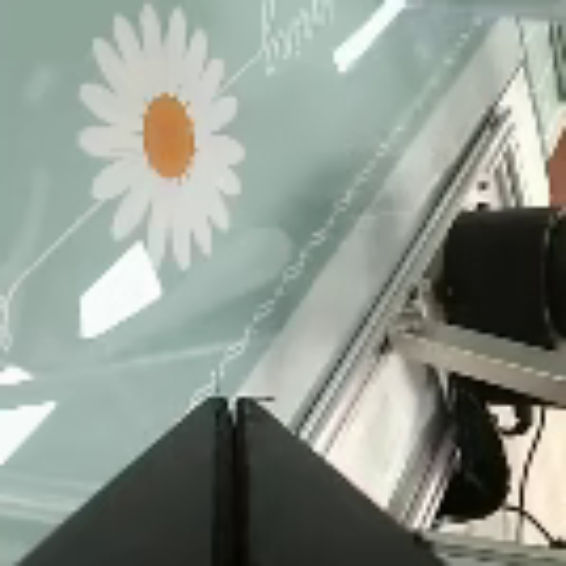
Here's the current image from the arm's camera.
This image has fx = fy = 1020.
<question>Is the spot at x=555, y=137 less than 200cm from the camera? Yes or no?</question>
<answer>Yes</answer>
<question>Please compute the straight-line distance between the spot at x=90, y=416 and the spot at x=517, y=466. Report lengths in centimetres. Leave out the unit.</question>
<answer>51.1</answer>
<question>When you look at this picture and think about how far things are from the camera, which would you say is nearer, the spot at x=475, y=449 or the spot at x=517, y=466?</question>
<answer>spot at x=475, y=449</answer>
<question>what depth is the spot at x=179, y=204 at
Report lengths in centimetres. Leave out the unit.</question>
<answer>46.8</answer>
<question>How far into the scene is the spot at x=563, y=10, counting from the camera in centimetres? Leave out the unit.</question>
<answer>61.4</answer>
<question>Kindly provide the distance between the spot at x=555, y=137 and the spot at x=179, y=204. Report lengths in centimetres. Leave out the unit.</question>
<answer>55.9</answer>
